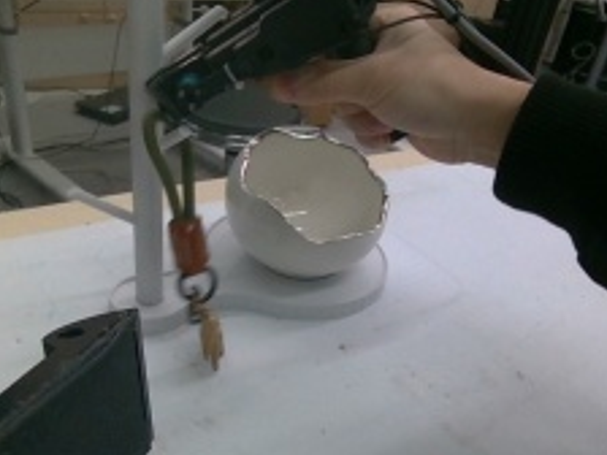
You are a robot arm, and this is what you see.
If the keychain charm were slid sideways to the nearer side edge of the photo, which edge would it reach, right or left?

left

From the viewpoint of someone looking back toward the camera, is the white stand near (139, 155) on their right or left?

right

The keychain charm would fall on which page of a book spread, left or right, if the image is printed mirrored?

right

